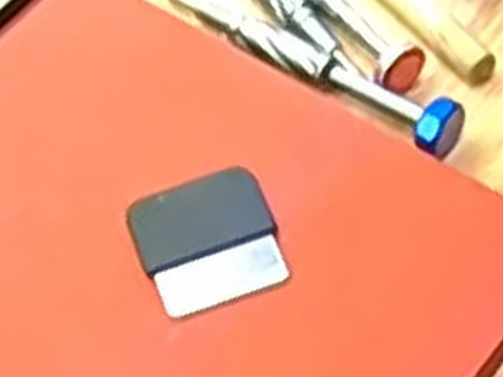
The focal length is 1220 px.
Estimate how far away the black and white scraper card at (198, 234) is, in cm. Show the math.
Endpoints: (141, 267), (275, 219)
Physical size: about 4.1 cm
Size in the image = sqrt((275 - 141)^2 + (267 - 219)^2) = 142 px
Distance from the camera = focal length * physical size / size in the image = 1220 * 4.1 / 142 = 35.2 cm
